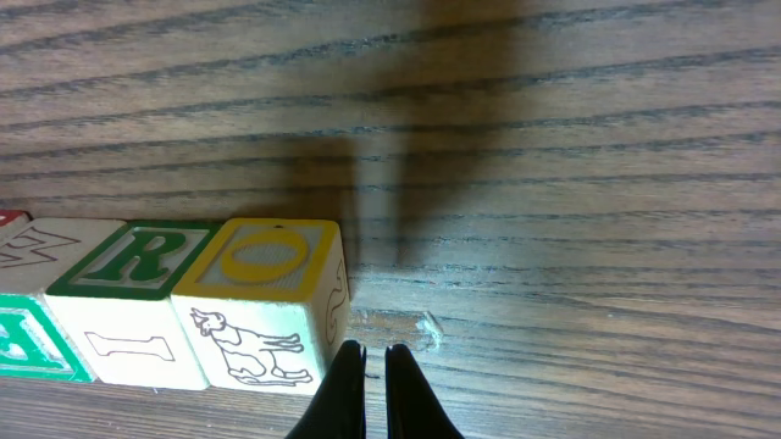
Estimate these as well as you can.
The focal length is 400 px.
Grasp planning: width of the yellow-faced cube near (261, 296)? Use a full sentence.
For the yellow-faced cube near (261, 296), the width is 4.2 cm.
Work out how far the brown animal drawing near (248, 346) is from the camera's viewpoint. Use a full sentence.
From the viewpoint of this photo, the brown animal drawing near (248, 346) is 8.7 cm away.
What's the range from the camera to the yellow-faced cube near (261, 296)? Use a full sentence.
The yellow-faced cube near (261, 296) has a depth from the camera of 8.1 cm.
